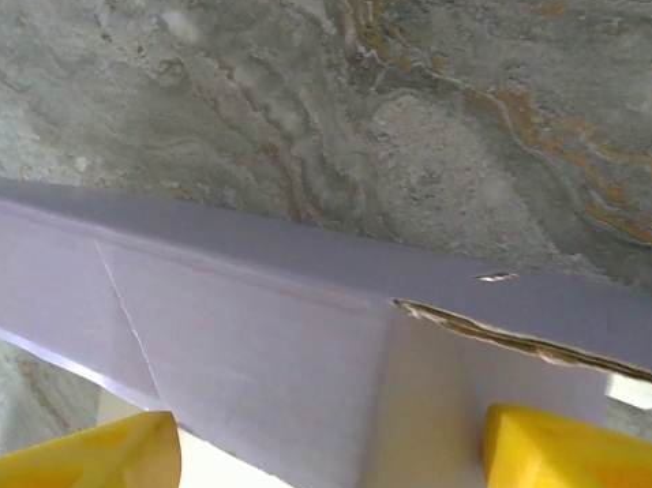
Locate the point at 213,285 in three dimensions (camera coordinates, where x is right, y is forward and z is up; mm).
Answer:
(-22, 104, -8)

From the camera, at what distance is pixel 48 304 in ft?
0.430

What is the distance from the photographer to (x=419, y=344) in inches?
3.47

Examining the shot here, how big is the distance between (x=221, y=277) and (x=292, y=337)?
0.019m

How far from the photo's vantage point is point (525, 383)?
10.5 centimetres

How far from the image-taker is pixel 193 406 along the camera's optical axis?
0.108 m

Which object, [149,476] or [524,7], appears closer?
[149,476]

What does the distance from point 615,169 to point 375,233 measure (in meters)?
0.099

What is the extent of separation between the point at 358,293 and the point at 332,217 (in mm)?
164

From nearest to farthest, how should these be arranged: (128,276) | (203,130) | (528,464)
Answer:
1. (528,464)
2. (128,276)
3. (203,130)

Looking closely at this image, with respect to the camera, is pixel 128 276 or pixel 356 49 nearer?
pixel 128 276

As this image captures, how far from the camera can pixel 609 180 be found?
0.640ft

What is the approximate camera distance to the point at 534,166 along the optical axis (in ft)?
0.682

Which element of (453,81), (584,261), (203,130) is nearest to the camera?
(584,261)

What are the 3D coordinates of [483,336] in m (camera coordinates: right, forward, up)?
(0.026, 0.088, -0.015)

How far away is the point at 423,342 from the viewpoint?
8.8 centimetres

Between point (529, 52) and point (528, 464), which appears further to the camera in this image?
point (529, 52)

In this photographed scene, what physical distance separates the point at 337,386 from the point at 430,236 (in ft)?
0.485

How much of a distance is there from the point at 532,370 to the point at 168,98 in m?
0.262

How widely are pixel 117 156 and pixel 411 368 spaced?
28.7 centimetres

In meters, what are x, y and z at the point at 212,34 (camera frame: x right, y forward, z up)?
(-0.062, 0.287, 0.114)

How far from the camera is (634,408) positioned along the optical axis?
0.633 feet

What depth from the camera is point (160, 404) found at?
112 millimetres
